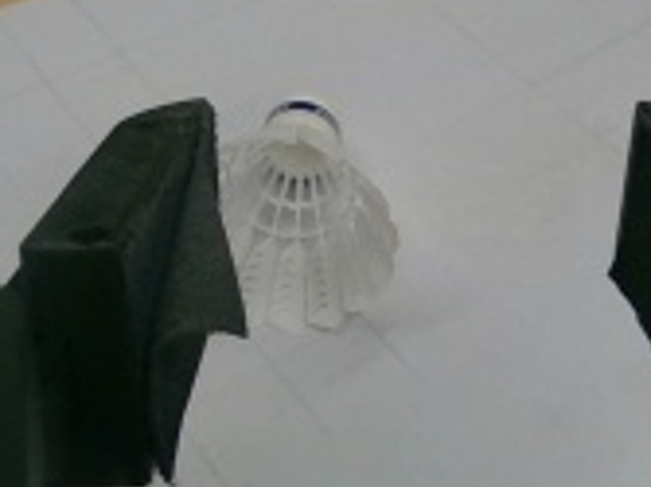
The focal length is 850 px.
Checking: how far is point (x=76, y=146) from my camera right now? A rough figure will do.
Roughly 29 cm.
depth of point (x=380, y=321)
A rough figure will do.
Roughly 25 cm.
Tell me which of point (x=317, y=146) and point (x=360, y=21) sits nearer to the lens.
Point (x=317, y=146).
